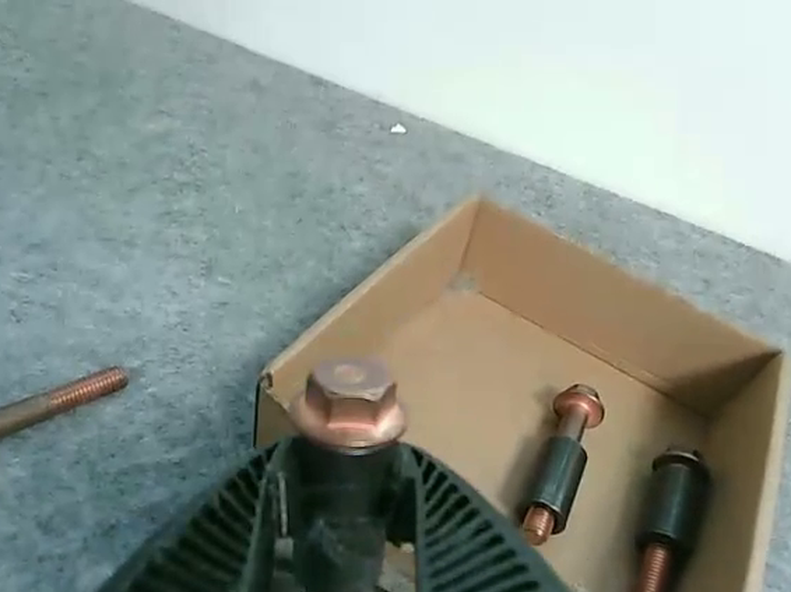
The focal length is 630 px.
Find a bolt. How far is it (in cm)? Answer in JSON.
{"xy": [347, 411], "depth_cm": 10.8}
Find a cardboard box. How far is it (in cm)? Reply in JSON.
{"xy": [491, 314], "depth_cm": 32.0}
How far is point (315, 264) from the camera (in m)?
0.326
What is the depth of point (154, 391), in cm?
24.7
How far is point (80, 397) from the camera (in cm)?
23.0
